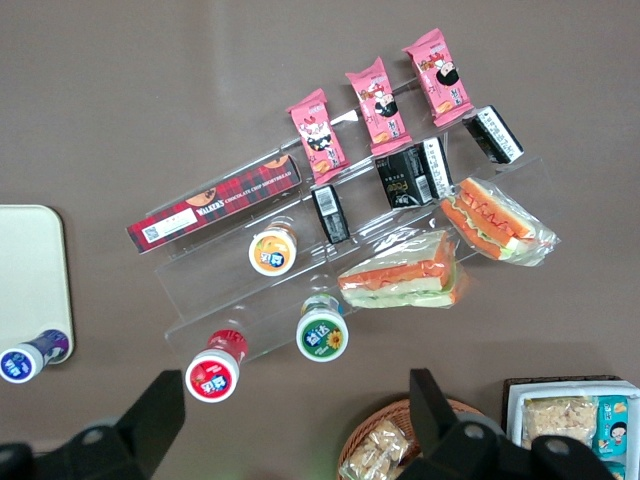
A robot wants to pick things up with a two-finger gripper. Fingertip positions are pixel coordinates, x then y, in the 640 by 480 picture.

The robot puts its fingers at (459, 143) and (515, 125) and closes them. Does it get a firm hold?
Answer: Yes

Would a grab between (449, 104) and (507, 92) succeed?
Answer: No

